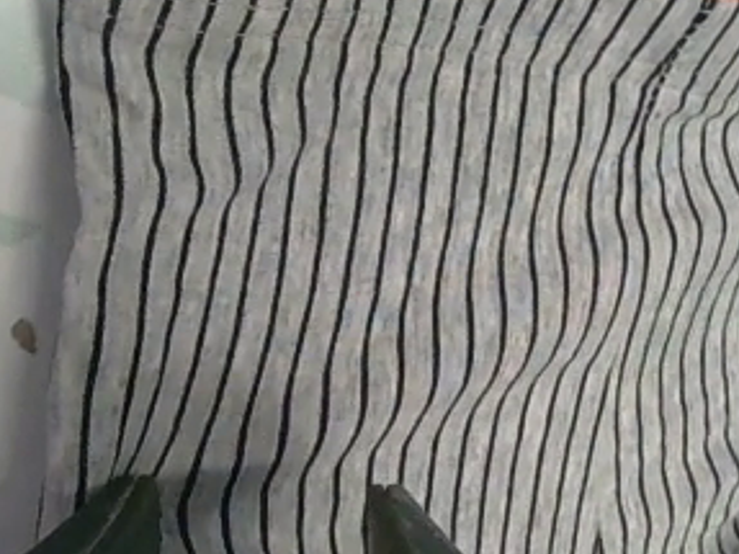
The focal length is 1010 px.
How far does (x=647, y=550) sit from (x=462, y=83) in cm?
11.1

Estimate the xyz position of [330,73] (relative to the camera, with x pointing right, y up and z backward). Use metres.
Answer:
(-0.006, 0.030, -0.151)

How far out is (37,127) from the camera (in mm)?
131

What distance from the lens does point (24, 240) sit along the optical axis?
133mm

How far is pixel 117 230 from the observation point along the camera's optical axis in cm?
13.6

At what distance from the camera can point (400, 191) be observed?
16.1 centimetres

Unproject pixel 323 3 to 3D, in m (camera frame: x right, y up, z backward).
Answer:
(-0.007, 0.039, -0.146)

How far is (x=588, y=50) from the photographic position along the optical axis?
176 millimetres

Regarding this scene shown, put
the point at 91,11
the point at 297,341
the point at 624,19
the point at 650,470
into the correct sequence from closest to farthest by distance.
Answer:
the point at 91,11 < the point at 297,341 < the point at 624,19 < the point at 650,470

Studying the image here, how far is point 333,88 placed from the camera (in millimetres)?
152

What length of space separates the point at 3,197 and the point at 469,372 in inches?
3.30

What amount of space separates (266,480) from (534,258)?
0.202 ft

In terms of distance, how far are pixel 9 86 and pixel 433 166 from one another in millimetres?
67

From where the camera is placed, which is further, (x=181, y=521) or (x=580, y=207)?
(x=580, y=207)

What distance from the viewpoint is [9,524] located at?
138 millimetres

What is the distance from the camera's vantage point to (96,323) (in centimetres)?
13.7

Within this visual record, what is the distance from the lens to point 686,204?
200 millimetres

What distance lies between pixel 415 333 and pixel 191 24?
0.062m

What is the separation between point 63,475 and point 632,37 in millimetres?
119

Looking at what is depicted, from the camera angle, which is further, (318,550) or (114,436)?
(318,550)

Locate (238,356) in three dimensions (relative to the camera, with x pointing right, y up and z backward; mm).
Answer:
(-20, -12, -150)

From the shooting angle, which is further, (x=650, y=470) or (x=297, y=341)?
(x=650, y=470)

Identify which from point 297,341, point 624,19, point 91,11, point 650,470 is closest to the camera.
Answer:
point 91,11
